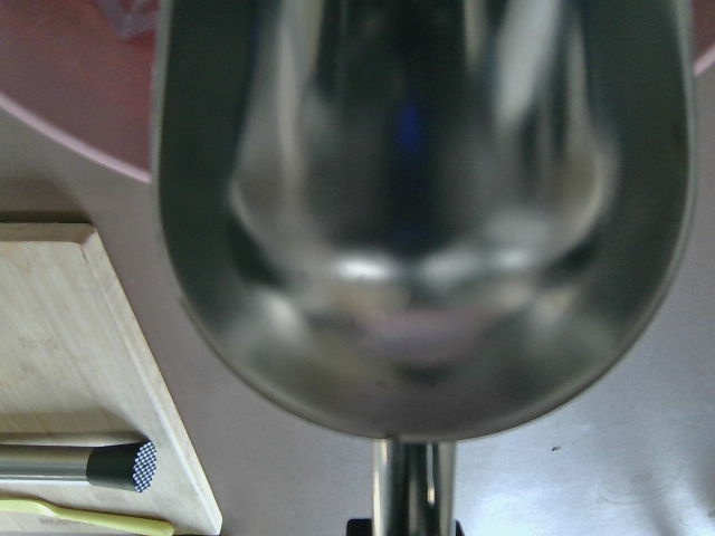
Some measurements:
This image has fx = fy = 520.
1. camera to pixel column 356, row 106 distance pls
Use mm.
That's 75 mm.
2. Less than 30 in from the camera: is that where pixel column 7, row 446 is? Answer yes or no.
Yes.
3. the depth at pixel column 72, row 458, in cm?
Around 33.8 cm.
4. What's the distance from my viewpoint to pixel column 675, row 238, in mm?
It's about 113 mm away.
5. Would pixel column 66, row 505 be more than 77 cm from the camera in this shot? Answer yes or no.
No.
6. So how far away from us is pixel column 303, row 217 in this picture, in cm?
That's 7.7 cm.
